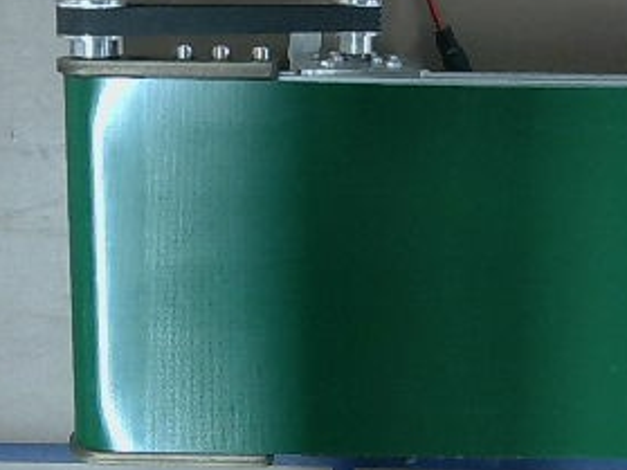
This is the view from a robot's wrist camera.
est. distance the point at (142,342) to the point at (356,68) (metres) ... 0.133
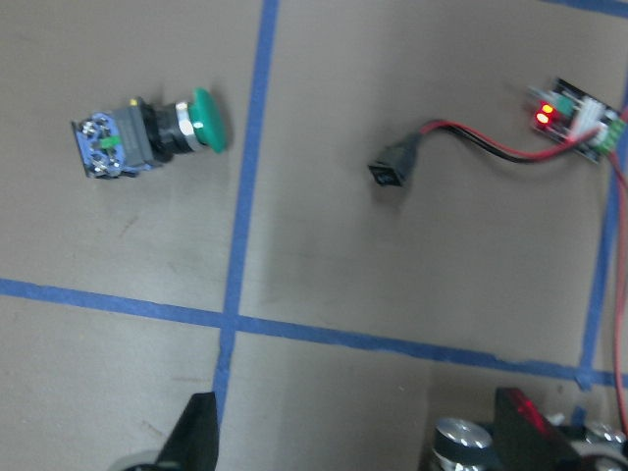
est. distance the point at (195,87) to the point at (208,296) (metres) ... 0.130
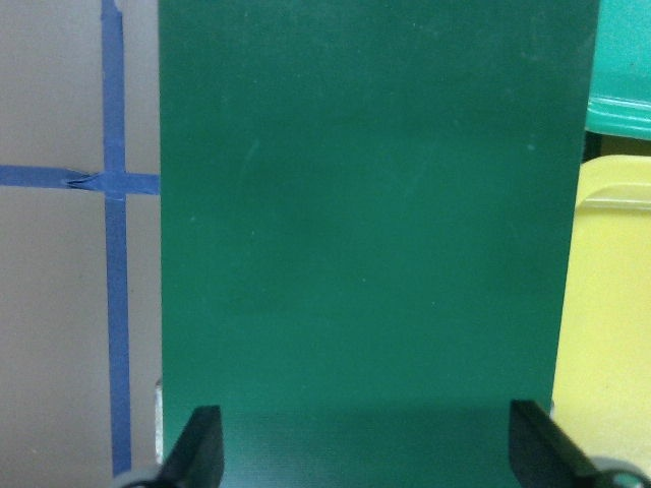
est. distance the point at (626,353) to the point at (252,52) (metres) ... 0.246
